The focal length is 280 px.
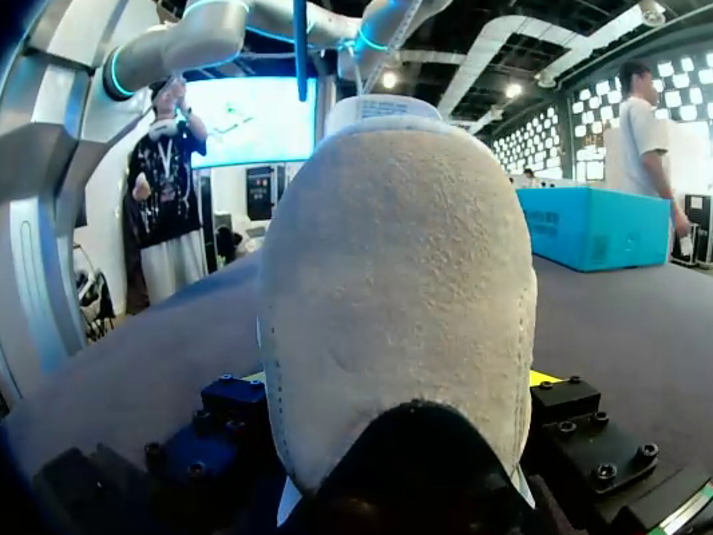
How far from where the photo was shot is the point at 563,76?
13.454 ft

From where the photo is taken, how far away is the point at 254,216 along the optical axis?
15.050ft

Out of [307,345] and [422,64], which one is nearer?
[307,345]

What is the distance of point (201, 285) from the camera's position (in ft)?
1.328

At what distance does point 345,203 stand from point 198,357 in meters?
0.204

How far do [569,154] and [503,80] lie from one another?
2498 millimetres

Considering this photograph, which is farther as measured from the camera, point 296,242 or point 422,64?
point 422,64

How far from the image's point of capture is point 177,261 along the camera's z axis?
4.421 feet

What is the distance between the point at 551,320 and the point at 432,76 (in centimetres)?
765.1

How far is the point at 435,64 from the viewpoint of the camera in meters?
5.451

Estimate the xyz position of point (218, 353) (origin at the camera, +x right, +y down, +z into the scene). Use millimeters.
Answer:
(-116, 70, 206)

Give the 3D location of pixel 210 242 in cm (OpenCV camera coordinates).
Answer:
(-157.2, -24.9, 272.2)

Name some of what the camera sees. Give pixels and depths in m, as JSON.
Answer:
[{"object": "shoe", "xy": [397, 294], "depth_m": 0.063}]

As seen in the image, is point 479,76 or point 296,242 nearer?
point 296,242

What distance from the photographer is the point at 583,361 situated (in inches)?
5.73

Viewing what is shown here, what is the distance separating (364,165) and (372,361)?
47mm

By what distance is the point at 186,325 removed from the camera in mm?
257

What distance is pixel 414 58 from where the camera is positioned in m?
5.137
